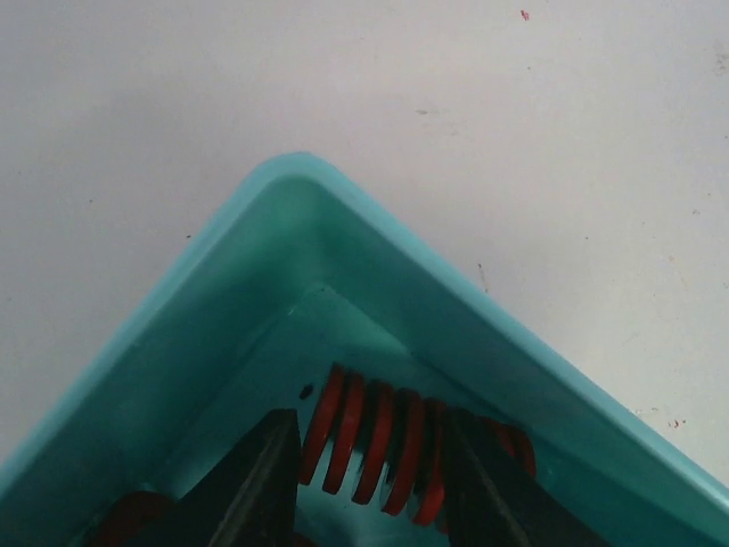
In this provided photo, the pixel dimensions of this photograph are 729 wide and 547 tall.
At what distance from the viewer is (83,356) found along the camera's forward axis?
12.6cm

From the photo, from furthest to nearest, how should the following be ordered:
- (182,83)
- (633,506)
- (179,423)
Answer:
(182,83) > (179,423) > (633,506)

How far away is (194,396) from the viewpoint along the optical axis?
0.356 ft

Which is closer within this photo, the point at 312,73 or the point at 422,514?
the point at 422,514

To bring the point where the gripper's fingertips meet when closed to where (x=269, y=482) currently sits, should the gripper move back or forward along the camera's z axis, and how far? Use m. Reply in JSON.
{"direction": "back", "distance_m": 0.024}

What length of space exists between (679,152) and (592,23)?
0.050 m

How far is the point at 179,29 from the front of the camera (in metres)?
0.137

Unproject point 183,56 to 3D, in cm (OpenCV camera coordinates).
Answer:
(-5.5, -6.8, 13.6)

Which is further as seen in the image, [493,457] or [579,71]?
[579,71]

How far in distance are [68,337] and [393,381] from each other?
0.093 meters

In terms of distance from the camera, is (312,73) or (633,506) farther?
(312,73)

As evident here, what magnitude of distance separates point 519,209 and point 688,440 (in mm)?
85

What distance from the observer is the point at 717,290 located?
137 mm

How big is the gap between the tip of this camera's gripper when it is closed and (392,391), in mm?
15

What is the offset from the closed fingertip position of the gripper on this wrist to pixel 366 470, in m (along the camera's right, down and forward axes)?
(0.000, 0.008, 0.002)

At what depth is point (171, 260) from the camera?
0.130m

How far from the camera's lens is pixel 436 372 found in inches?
5.00

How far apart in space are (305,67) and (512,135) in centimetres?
6.7

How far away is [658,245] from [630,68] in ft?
0.191

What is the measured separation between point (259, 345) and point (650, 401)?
0.117 meters

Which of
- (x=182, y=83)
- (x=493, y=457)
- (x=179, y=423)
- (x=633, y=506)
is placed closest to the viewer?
(x=493, y=457)

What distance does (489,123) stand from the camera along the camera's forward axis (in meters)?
0.139

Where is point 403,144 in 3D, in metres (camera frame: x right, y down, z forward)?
(0.013, -0.041, 0.137)

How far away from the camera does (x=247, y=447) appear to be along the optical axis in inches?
2.89

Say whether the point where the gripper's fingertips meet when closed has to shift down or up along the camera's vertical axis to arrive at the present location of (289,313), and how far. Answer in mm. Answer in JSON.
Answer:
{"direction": "up", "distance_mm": 24}

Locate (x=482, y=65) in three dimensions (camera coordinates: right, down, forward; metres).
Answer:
(0.038, -0.067, 0.141)

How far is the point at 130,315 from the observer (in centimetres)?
12.8
